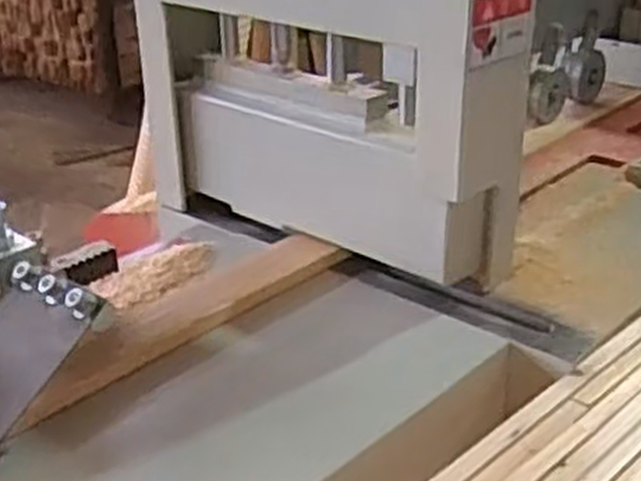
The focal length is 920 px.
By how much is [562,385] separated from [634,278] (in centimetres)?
28.4

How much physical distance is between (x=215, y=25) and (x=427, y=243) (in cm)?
29.6

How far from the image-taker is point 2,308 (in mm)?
692

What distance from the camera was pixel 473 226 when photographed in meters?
0.817

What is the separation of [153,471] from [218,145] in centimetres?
40.3

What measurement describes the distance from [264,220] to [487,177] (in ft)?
0.855

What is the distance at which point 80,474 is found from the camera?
62.9 centimetres

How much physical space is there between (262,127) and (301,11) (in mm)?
142

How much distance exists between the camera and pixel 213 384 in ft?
2.387

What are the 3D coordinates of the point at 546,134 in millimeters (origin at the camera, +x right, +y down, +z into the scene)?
(287, -134, 1179)

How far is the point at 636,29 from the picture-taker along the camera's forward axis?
53.24 inches

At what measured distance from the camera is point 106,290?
0.850m

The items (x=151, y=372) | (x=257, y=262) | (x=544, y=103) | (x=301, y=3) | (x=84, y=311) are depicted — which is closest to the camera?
(x=84, y=311)

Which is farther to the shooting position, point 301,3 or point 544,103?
point 544,103

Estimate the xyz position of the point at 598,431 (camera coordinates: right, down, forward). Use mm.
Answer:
(174, 119, 569)

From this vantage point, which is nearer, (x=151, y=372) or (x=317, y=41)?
(x=151, y=372)

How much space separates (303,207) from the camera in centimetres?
91.9

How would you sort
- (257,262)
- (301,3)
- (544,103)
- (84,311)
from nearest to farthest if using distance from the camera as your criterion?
(84,311)
(301,3)
(257,262)
(544,103)

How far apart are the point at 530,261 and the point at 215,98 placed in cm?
34.7

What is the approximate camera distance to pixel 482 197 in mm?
809

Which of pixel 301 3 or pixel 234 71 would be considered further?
pixel 234 71

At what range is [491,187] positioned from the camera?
796mm

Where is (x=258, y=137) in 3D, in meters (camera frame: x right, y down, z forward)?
(-0.061, -0.101, 0.922)
